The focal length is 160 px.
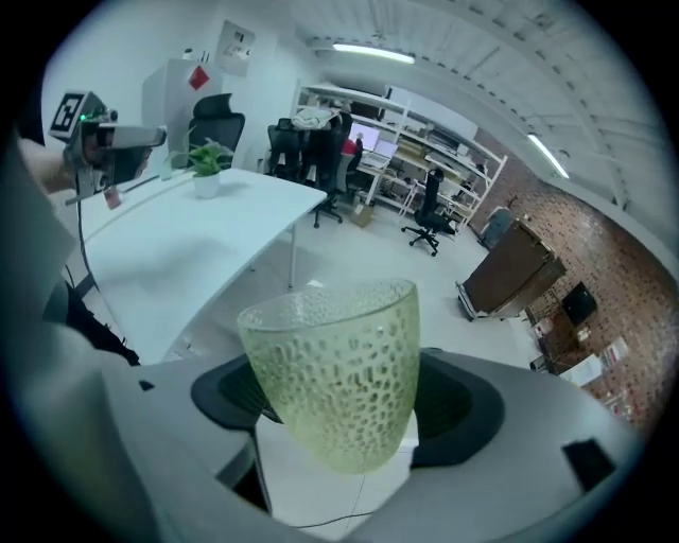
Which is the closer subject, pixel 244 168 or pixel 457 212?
pixel 244 168

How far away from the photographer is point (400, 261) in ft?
6.089

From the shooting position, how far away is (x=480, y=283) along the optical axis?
1295 mm

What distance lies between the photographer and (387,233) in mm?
2248

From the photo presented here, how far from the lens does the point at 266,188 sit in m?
0.594

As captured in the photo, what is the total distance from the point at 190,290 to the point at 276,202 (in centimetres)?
41.0

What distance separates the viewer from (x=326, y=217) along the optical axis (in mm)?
2130

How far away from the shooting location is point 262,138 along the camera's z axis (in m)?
1.954

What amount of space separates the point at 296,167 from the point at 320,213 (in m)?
0.837

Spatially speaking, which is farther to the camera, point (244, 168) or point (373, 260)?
point (244, 168)

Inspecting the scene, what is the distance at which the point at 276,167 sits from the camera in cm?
210.3

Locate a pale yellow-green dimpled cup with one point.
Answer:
(334, 383)

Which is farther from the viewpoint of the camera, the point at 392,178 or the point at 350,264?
the point at 392,178

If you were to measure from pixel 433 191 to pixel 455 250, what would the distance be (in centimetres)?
145.4

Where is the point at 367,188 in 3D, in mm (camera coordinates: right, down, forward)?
(560, -1587, 2940)

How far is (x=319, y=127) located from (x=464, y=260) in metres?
2.943

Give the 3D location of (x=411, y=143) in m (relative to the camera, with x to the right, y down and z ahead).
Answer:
(1.215, -2.114, 2.165)

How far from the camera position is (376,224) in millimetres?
2377
